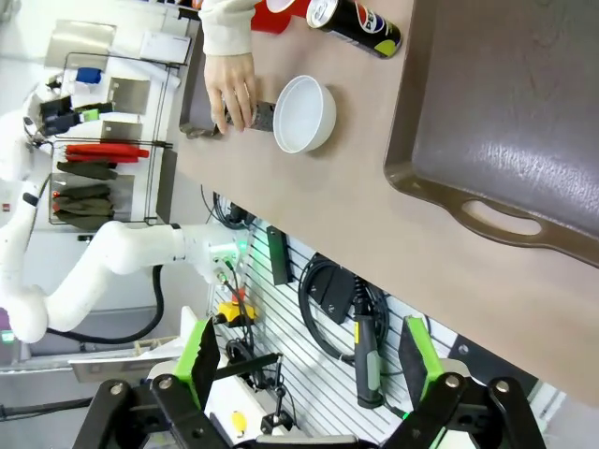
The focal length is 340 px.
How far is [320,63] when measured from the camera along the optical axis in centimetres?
48.9

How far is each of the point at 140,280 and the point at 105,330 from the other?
98.1cm

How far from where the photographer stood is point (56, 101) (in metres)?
0.568

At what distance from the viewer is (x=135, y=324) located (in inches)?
173.68

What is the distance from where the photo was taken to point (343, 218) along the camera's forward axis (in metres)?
0.462

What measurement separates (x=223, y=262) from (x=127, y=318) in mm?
4205

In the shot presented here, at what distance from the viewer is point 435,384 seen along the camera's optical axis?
0.089m

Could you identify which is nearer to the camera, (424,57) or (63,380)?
(424,57)

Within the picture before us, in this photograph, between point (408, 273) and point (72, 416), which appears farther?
point (72, 416)

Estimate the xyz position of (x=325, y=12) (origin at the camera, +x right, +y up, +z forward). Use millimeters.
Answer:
(27, 236, 311)

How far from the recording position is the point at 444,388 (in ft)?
0.284

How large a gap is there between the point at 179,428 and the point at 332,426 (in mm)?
740

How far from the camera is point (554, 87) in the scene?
0.752 feet

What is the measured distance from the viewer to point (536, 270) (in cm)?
26.2

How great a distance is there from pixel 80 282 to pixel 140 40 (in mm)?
3128

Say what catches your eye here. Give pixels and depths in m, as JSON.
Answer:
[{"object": "grey-blue bowl", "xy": [304, 114], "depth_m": 0.508}]

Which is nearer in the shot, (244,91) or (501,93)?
(501,93)

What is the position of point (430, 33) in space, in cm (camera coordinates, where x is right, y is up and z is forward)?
(15.2, 23.2, 32.8)
